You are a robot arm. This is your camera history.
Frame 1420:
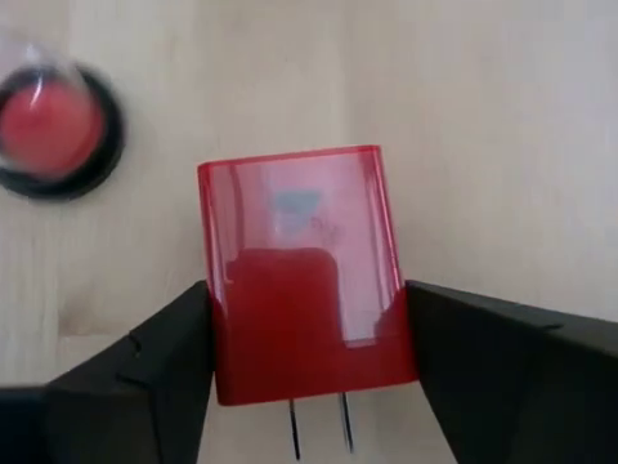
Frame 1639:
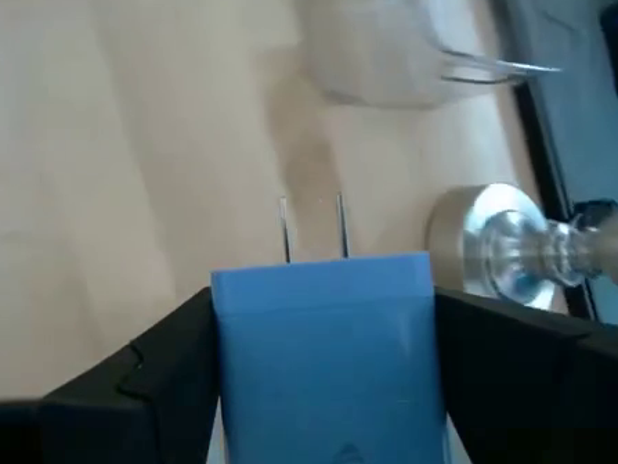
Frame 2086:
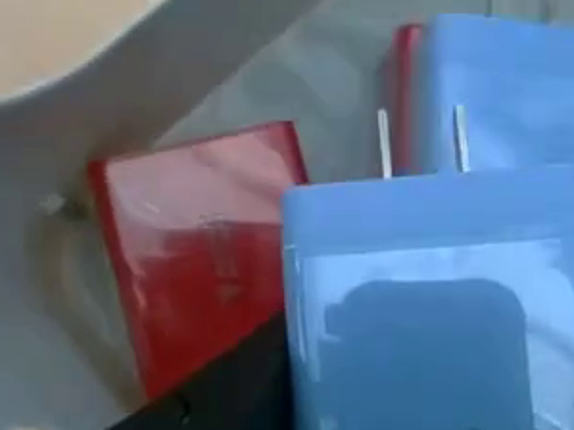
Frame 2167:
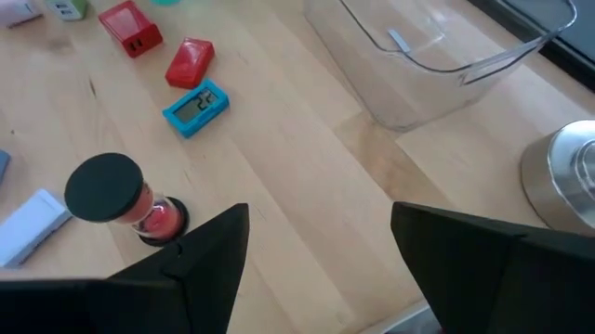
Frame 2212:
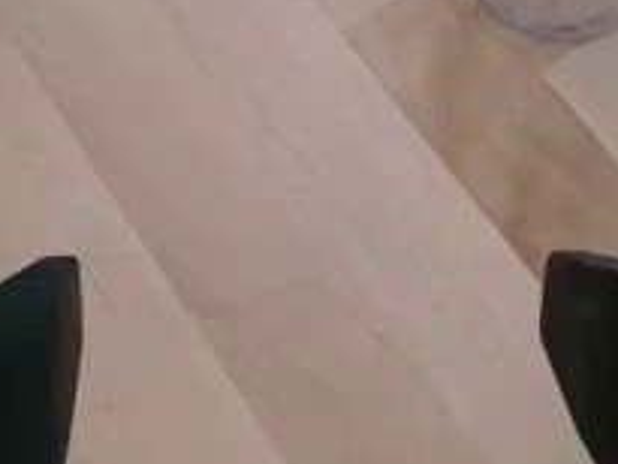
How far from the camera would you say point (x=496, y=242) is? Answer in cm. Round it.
approx. 31 centimetres
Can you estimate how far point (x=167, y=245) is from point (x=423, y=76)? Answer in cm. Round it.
approx. 10 centimetres
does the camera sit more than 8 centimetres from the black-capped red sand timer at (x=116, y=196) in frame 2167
yep
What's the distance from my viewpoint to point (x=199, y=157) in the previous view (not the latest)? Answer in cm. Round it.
approx. 31 centimetres
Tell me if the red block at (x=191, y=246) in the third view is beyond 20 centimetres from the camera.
nope
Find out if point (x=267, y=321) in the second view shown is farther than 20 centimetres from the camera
nope
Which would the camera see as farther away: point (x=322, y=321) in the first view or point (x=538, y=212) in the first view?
point (x=538, y=212) in the first view
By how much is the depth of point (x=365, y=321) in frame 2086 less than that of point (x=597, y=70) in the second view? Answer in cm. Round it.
227 centimetres
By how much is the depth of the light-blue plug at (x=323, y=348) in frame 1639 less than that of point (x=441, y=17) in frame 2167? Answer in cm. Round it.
31 centimetres
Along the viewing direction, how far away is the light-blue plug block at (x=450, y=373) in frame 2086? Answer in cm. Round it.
approx. 8 centimetres
